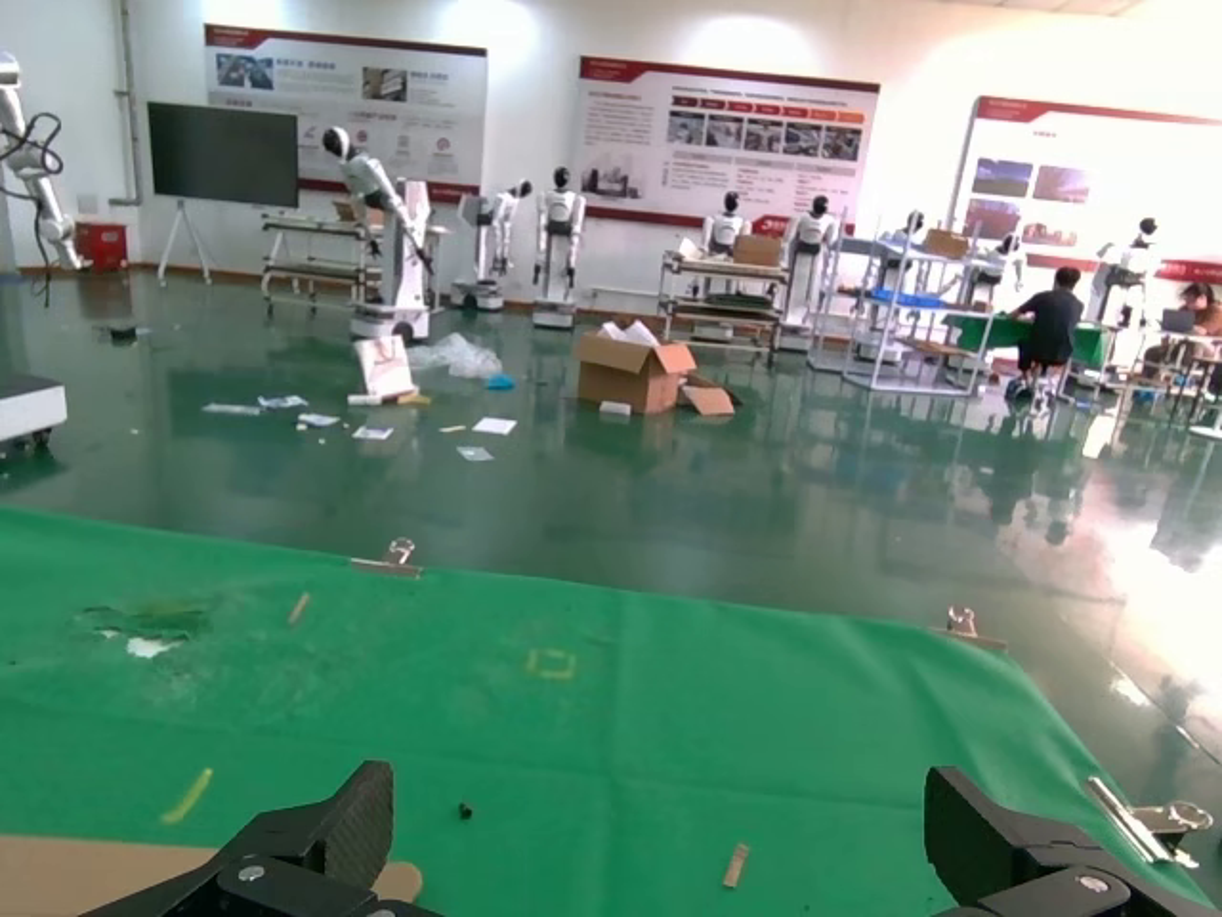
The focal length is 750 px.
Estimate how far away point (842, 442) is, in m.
4.583
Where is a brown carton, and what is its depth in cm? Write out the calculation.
Position in the image: (621, 371)
Opposite edges: (580, 368), (680, 381)
Apparent size = sqrt((680 - 580)^2 + (381 - 368)^2) = 101 px
True size: about 58.6 cm
Distance = focal length * true size / apparent size = 750 * 58.6 / 101 = 435.1 cm
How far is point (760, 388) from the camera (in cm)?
569.6
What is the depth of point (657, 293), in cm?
714.0
